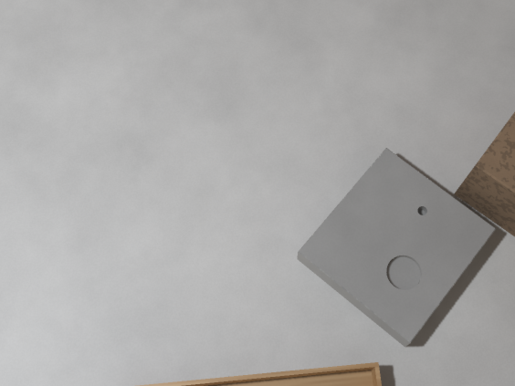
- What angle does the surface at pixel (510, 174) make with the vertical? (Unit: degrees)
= 90
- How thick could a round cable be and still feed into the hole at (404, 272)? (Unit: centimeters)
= 1.8
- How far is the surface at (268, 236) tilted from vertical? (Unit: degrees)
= 90
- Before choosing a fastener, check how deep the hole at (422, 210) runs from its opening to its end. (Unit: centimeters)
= 0.5
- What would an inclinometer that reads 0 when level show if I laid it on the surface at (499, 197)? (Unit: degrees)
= 90
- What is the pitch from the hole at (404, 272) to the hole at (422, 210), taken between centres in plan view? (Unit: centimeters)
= 3.5
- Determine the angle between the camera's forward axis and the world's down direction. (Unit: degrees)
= 19
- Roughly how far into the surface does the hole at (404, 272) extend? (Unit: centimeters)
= 0.3
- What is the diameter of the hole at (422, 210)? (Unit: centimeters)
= 0.5
